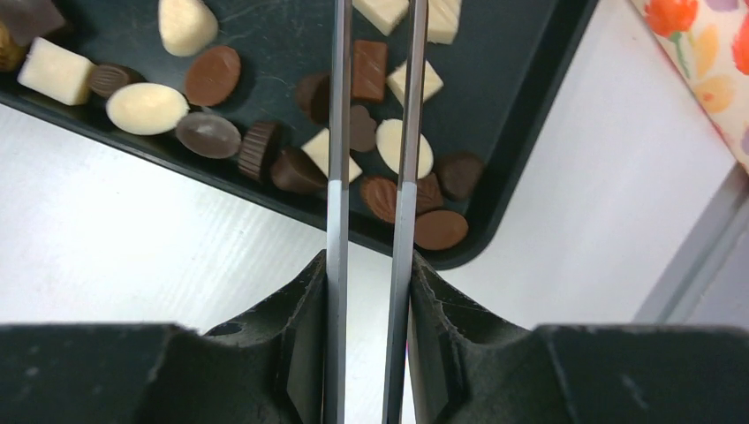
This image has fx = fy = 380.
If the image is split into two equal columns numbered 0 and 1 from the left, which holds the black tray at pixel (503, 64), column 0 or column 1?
Column 1.
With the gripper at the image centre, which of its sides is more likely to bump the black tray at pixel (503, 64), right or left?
Right.
